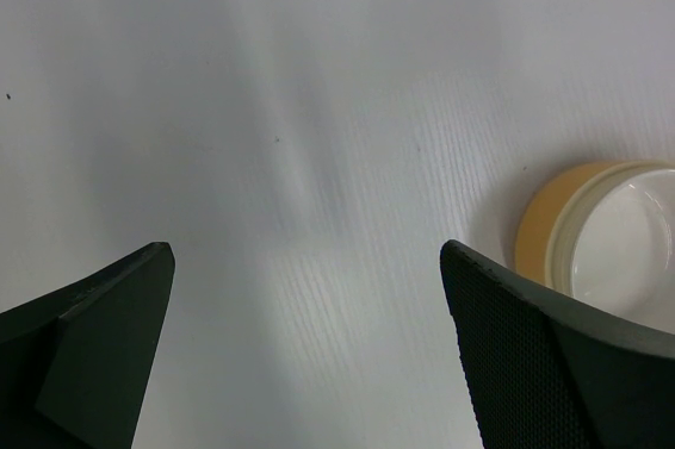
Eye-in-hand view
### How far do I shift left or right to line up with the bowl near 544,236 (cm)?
right 13.6

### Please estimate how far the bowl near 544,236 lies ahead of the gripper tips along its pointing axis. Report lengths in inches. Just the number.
2.7

